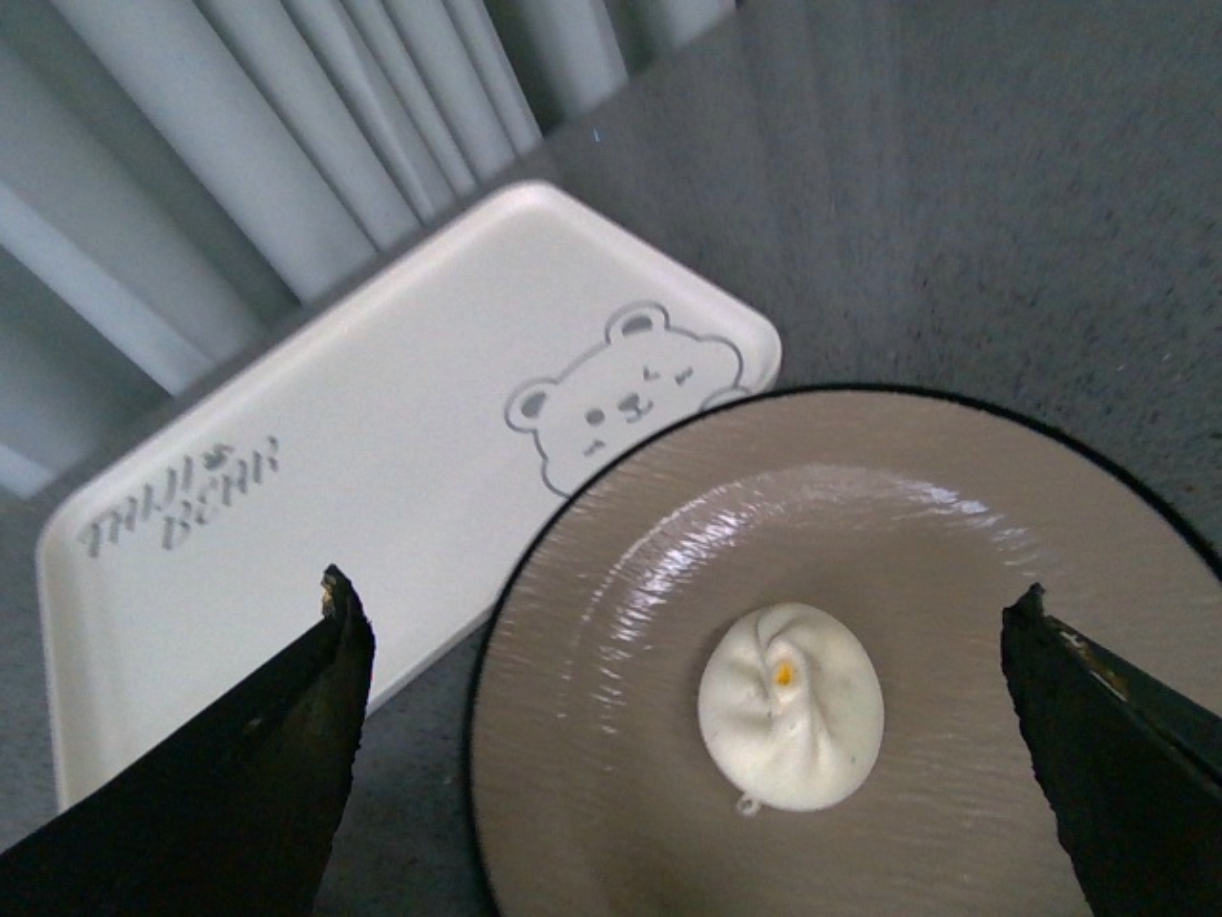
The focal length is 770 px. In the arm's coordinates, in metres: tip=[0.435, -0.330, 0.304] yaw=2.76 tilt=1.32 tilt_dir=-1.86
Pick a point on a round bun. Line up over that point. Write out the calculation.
Round bun: pixel (789, 707)
Spot straight below the gripper: below the image
Gap right in the image: about 0.003 m
Gap up in the image: about 0.043 m
Image right, in the arm's axes = (cos(yaw), sin(yaw)) = (cos(2.76), sin(2.76)) = (-0.928, 0.372)
Image up, in the arm's axes = (-sin(yaw), cos(yaw)) = (-0.372, -0.928)
Move = gap right * image right + gap up * image up = 0.003 * (-0.928, 0.372) + 0.043 * (-0.372, -0.928) = (-0.019, -0.039) m
Goal = tip + move = (0.435, -0.330) + (-0.019, -0.039) = (0.416, -0.369) m
Distance to move = sqrt((-0.019)^2 + (-0.039)^2) = 0.043 m
Lined up before moving (within 0.02 m)? 0.043 >= 0.02, so no
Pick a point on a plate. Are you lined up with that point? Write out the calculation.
Plate: pixel (953, 495)
Spot straight below the gripper: below the image
Gap right in the image: about 0.066 m
Gap up in the image: about 0.113 m
Image right, in the arm's axes = (cos(yaw), sin(yaw)) = (cos(2.76), sin(2.76)) = (-0.928, 0.372)
Image up, in the arm's axes = (-sin(yaw), cos(yaw)) = (-0.372, -0.928)
Move = gap right * image right + gap up * image up = 0.066 * (-0.928, 0.372) + 0.113 * (-0.372, -0.928) = (-0.103, -0.080) m
Goal = tip + move = (0.435, -0.330) + (-0.103, -0.080) = (0.332, -0.410) m
Distance to move = sqrt((-0.103)^2 + (-0.080)^2) = 0.130 m
Lined up (within 0.02 m)? 0.130 >= 0.02, so no
